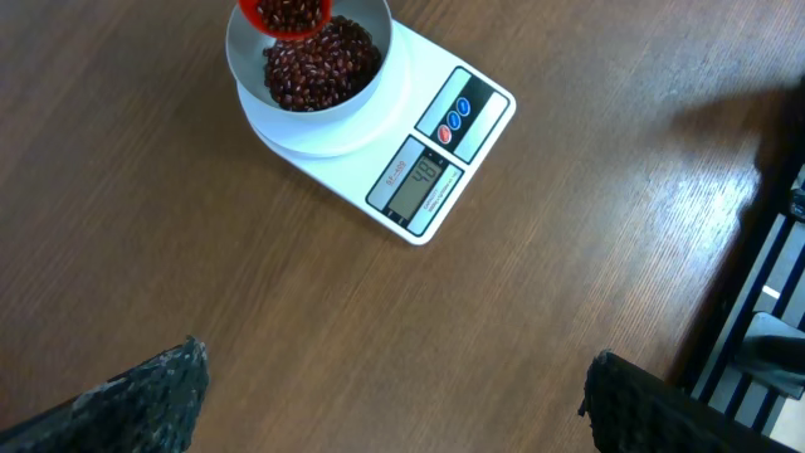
The bowl at <242, 45> lies to the gripper's left.
The TCP must translate sideways to align with the scale at <395, 156>, by 6 mm to the left.
From the end effector fingertips to the display at <423, 176> it is 254 mm.
For the fingertips to be even with the scale at <395, 156>, the arm must advance 258 mm.
The bowl at <242, 45> lies ahead of the gripper tips, along the gripper axis, by 263 mm.
To face the bowl at <242, 45> head-on, the arm should shift in its camera frame up.
